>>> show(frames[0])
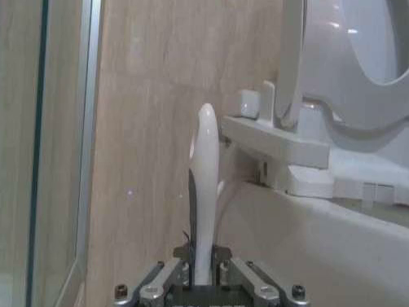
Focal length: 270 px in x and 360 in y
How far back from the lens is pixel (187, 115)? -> The camera is 73.9 centimetres from pixel (187, 115).
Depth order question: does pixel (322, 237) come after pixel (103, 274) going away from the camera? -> no
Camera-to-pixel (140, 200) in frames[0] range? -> It's about 67.2 centimetres away.
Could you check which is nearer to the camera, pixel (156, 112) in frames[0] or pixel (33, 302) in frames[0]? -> Should be pixel (33, 302) in frames[0].
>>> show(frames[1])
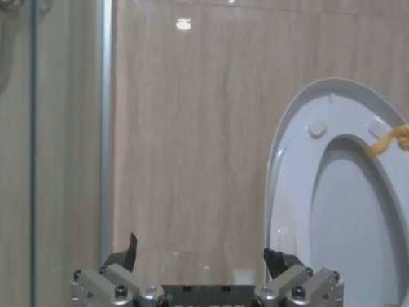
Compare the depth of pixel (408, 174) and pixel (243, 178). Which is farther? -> That's pixel (243, 178).
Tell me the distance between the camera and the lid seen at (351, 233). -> 58.4 centimetres or so.
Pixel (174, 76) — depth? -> Pixel (174, 76) sits about 80.5 centimetres away.
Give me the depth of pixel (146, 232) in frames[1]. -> Approximately 76.4 centimetres.
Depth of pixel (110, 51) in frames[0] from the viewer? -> Maybe 67.2 centimetres.
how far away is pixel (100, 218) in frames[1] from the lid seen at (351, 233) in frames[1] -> It comes to 62.6 centimetres.
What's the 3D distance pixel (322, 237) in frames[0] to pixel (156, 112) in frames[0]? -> 46.9 centimetres
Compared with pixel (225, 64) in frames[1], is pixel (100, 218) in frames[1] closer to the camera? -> yes
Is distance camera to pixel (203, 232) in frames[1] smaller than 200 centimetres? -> yes
